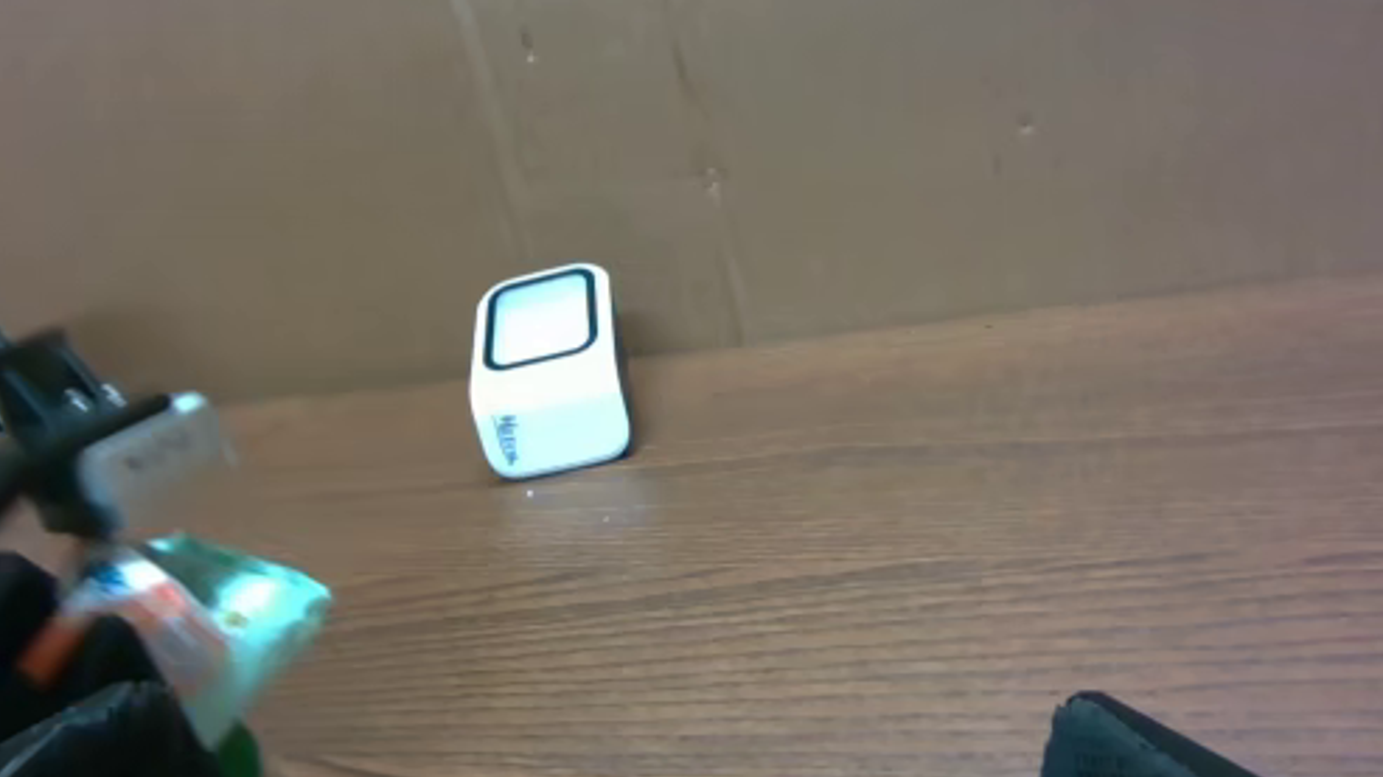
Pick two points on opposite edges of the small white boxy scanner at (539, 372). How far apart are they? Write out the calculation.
True size ≈ 9.1 cm
Opposite edges: (473, 385), (622, 357)
Apparent size = √((622 - 473)² + (385 - 357)²) = 152 px
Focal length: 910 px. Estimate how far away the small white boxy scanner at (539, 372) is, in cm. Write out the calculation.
Depth = focal length · true size / apparent size = 910 · 9.1 / 152 = 54.5 cm
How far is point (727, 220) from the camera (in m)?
0.618
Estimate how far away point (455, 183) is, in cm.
66.8
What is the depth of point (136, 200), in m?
0.769
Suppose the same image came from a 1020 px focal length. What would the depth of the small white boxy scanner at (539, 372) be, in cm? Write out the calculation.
Depth = focal length · true size / apparent size = 1020 · 9.1 / 152 = 61.1 cm
